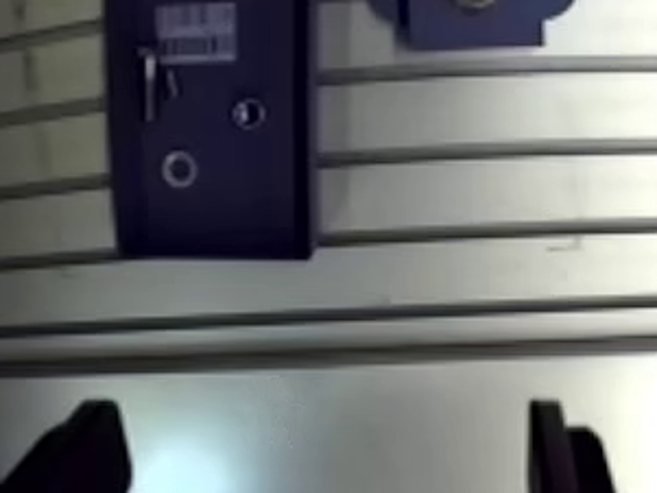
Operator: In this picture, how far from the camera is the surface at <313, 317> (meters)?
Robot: 0.543 m
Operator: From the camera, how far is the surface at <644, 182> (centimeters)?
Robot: 47.9 cm
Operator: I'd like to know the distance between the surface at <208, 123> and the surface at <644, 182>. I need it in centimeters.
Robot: 26.7 cm
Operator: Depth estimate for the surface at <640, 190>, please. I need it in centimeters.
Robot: 48.0 cm
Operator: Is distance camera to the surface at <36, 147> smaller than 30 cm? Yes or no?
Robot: No
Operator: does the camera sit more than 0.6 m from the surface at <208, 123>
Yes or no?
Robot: No
